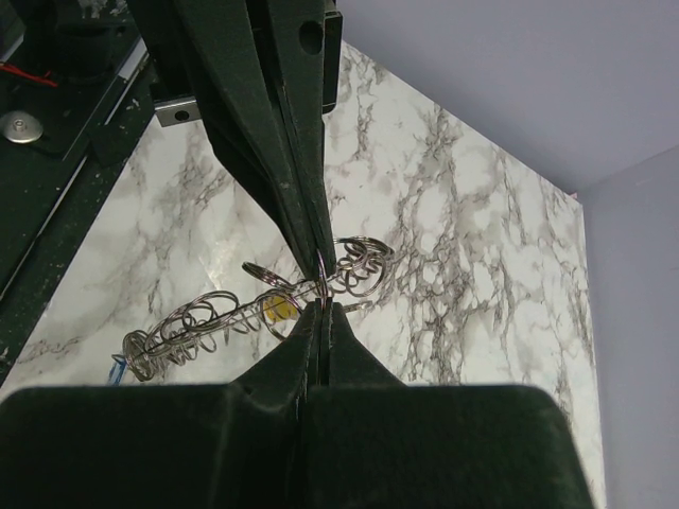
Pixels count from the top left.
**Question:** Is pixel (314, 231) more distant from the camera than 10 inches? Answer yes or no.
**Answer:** No

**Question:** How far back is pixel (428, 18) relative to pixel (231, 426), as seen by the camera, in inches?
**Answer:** 21.3

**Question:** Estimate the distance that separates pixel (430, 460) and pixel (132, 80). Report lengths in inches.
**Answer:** 18.8

